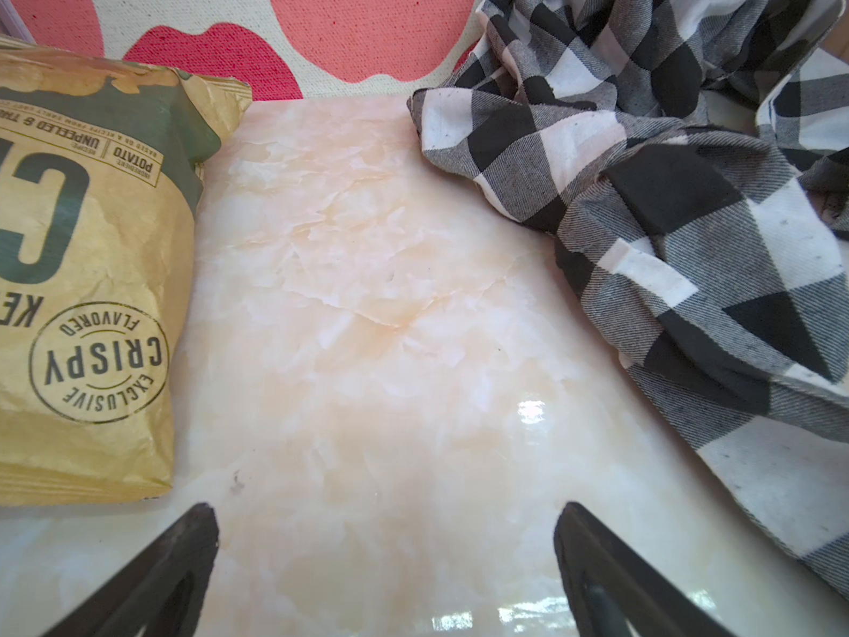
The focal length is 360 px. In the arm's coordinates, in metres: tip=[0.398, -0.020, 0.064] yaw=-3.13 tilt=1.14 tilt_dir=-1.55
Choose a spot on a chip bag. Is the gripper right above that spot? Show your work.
Chip bag: at (20, 267)
Going straight down, the gripper lands at: (394, 550)
Gap right in the picture ~ -0.141 m
Gap up in the picture ~ 0.079 m
Picture right, in the arm's axes = (cos(yaw), sin(yaw)) = (cos(-3.13), sin(-3.13)) = (-1.000, -0.012)
Picture up, in the arm's axes = (-sin(yaw), cos(yaw)) = (0.012, -1.000)
Move = gap right * picture right + gap up * picture up = -0.141 * (-1.000, -0.012) + 0.079 * (0.012, -1.000) = (0.142, -0.077) m
Goal = tip + move = (0.398, -0.020) + (0.142, -0.077) = (0.540, -0.097) m
Length of the move = sqrt(0.142**2 + (-0.077)**2) = 0.162 m
Lined up (within 0.02 m)? 0.162 >= 0.02, so no
